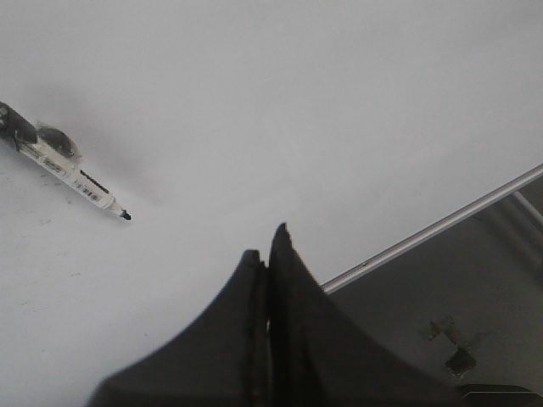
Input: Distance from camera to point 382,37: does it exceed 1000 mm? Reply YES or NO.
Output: NO
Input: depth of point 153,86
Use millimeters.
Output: roughly 331 mm
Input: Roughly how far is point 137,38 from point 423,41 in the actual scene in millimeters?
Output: roughly 262 mm
